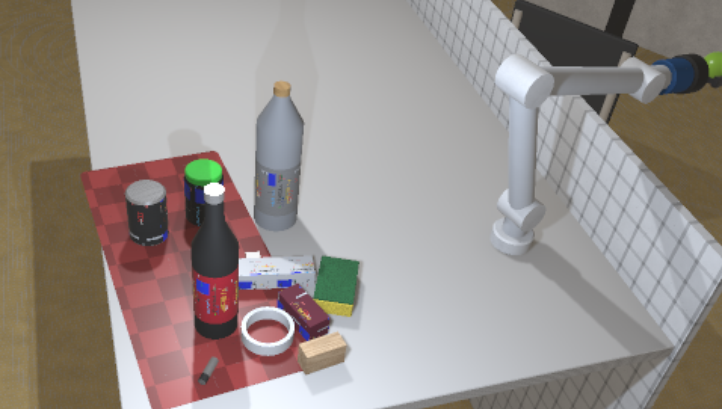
what depth is the sponge at x=336, y=285 at
A: 98 centimeters B: 68 centimeters C: 141 centimeters
-> C
Tell me how far into the scene the surface at x=559, y=109 sits, measured from the camera.
A: 172 centimeters B: 30 centimeters C: 96 centimeters D: 54 centimeters
-> A
How far off is the jar at x=195, y=187 from whoever took this picture?
A: 32 centimeters B: 318 centimeters C: 148 centimeters D: 69 centimeters
-> C
Compare the depth of the surface at x=506, y=231 and the box at x=304, y=311. Which is farther?
A: the surface at x=506, y=231 B: the box at x=304, y=311
-> A
Compute the norm of the vector from the bottle at x=278, y=162 to the sponge at x=336, y=285.
A: 55 centimeters B: 26 centimeters
-> B
How far back from the lens is the bottle at x=278, y=162?
A: 145 centimeters B: 309 centimeters C: 68 centimeters
-> A
